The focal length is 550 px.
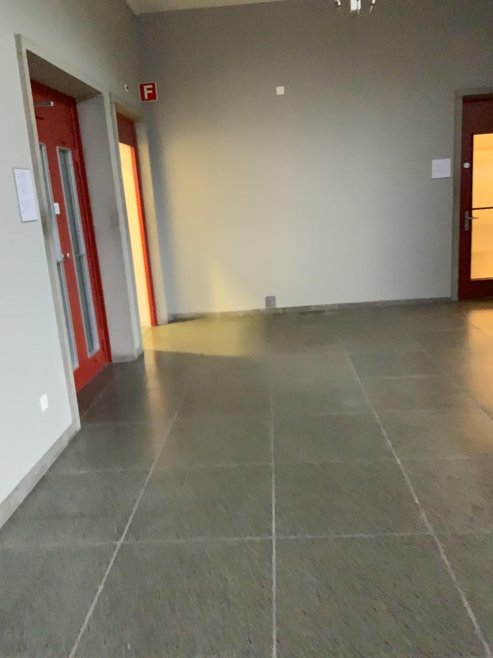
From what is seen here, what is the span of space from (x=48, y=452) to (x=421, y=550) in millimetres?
2119

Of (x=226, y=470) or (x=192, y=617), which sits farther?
(x=226, y=470)

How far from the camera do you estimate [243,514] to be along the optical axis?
8.55ft

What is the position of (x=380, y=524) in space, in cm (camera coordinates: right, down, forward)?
(60, 91, 246)

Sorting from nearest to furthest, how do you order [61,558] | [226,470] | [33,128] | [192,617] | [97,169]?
[192,617], [61,558], [226,470], [33,128], [97,169]

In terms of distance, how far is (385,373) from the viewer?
4410mm

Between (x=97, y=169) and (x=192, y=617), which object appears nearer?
(x=192, y=617)

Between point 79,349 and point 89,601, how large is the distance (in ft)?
8.68

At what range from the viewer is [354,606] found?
78.0 inches

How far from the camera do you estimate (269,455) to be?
3.18 meters

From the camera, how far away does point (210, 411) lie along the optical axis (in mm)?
3889

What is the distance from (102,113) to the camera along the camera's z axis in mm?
4992

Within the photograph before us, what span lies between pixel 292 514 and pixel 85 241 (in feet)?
10.2

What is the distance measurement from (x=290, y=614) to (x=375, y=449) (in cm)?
135

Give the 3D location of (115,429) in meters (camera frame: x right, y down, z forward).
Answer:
(-0.87, 0.72, 3.67)

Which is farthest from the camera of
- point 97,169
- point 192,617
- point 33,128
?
point 97,169

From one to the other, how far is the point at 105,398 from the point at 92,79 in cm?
260

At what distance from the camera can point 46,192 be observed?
12.4 ft

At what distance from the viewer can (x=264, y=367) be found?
4.77 m

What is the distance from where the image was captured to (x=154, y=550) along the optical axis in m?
2.38

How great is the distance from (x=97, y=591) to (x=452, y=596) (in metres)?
1.34

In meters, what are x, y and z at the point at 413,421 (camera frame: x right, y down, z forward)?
(1.06, 0.63, 3.47)
